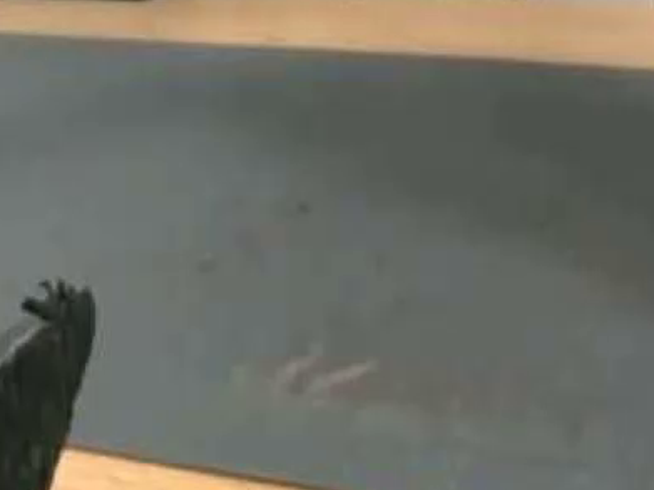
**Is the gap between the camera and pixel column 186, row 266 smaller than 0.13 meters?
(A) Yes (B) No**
(B) No

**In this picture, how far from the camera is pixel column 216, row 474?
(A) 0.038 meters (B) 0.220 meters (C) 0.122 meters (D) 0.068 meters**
(B) 0.220 meters

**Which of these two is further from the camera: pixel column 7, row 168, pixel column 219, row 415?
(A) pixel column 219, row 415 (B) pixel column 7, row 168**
(B) pixel column 7, row 168

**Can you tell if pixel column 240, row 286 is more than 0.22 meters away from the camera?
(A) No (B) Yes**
(B) Yes

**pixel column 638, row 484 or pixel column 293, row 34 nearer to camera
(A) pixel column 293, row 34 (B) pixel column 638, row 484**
(B) pixel column 638, row 484

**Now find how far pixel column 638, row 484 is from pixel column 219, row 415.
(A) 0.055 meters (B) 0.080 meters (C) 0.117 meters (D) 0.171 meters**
(C) 0.117 meters

